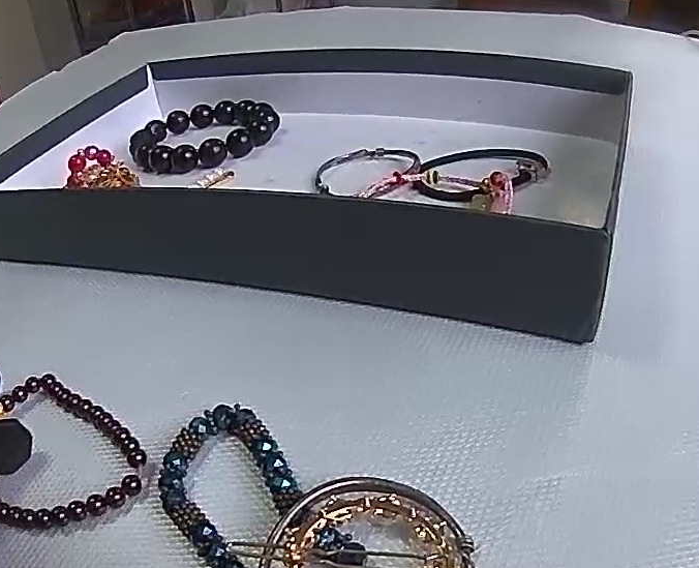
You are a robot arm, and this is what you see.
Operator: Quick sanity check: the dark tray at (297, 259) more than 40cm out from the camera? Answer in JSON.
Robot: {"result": false}
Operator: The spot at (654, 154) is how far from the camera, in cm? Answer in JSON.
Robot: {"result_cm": 30}
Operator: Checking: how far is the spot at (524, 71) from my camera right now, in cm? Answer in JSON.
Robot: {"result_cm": 31}
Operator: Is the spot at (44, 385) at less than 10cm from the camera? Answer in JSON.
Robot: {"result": false}
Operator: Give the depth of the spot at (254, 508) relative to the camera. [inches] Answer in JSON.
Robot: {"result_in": 6}
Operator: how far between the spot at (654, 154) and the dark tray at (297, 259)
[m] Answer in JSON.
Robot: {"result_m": 0.20}
